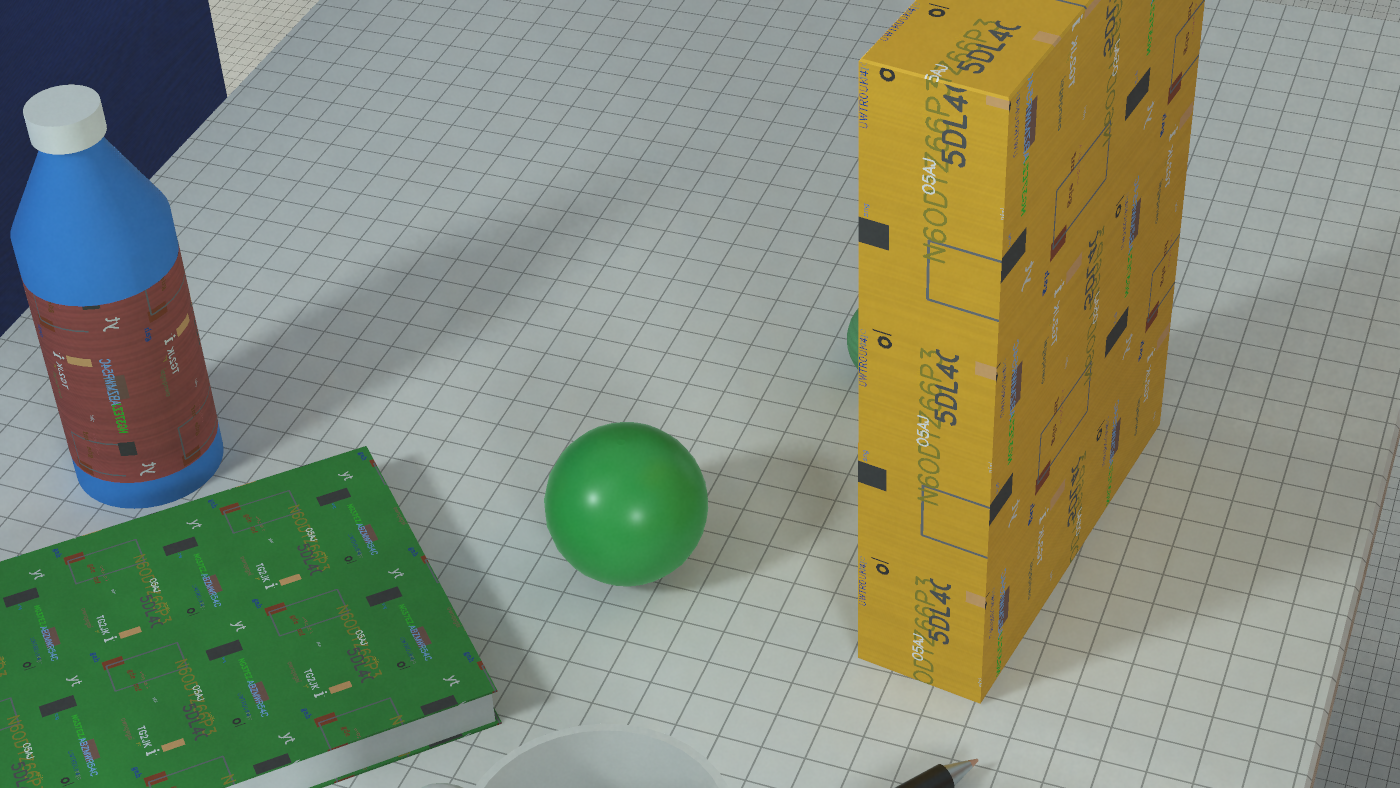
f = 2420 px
Could you estimate how far the bottle located at (112, 311) is from the camera?
A. 65.9 inches
B. 22.5 inches
C. 112.8 inches
D. 38.5 inches
D.
If you measured straight from the box located at (1008, 305) to the ball located at (626, 504) with a ruler, what would you get?
A. 7.9 inches
B. 2.7 inches
C. 4.6 inches
A.
Which has the larger distance to the camera, the ball located at (626, 504) or the point at (733, 224)?
A. the point at (733, 224)
B. the ball located at (626, 504)
A.
Who's closer to the camera, the point at (1159, 451) or the point at (338, 183)?
A. the point at (1159, 451)
B. the point at (338, 183)
A.
In the actual world, the bottle located at (112, 311) is how far from the point at (733, 224)?
A. 25.3 inches
B. 6.8 inches
C. 13.1 inches
C.
